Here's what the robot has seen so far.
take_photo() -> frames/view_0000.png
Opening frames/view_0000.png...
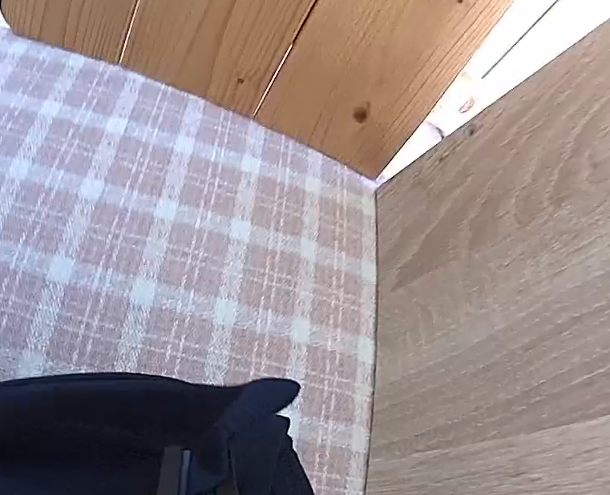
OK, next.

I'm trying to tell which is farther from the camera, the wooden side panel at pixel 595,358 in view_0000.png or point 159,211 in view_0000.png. point 159,211 in view_0000.png
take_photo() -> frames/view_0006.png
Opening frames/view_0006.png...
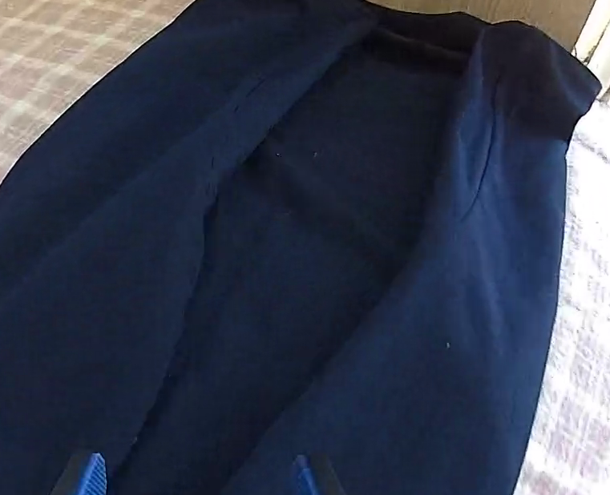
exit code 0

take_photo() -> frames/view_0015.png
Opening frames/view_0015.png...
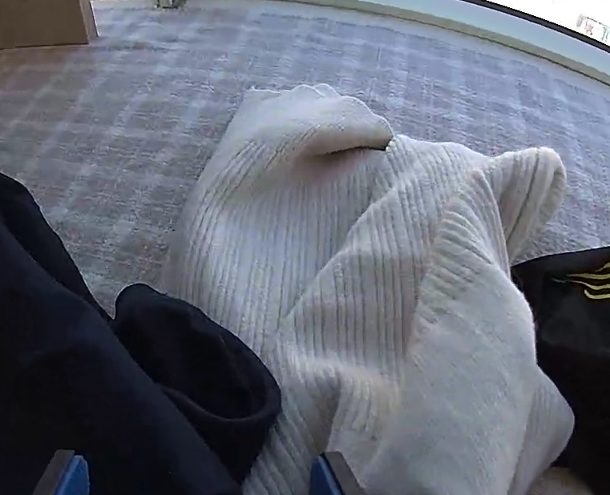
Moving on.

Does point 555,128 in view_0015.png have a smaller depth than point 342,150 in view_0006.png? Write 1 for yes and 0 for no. 0
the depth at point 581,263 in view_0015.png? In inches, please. 9.9 inches
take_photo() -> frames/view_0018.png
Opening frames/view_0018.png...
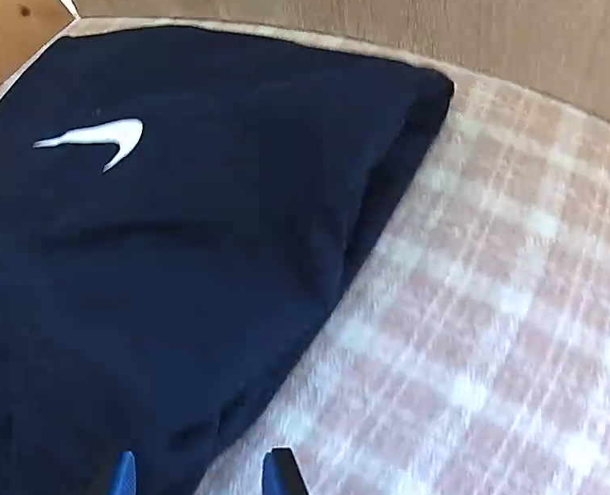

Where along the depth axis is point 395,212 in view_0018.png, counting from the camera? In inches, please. 9.6 inches
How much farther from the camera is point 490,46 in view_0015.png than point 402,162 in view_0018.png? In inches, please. 10.1 inches
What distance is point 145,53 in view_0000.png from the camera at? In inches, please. 11.3 inches
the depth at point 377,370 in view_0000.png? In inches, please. 10.6 inches
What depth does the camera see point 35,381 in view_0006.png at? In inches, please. 6.3 inches
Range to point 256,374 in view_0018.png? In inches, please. 7.9 inches
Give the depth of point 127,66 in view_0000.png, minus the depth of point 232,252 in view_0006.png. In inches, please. 2.1 inches
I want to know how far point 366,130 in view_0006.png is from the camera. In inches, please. 11.9 inches
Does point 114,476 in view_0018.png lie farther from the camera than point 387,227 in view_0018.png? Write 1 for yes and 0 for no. 0
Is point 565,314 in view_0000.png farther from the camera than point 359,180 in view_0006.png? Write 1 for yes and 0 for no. 0
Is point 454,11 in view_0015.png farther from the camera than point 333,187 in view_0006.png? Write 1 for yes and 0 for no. 1
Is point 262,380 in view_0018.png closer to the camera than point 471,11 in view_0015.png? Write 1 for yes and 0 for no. 1
